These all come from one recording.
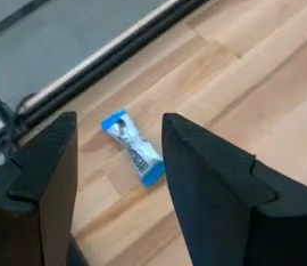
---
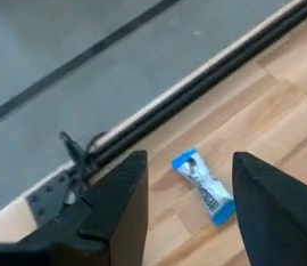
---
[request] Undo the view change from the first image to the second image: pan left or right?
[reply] right
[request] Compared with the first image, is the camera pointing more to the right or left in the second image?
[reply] left
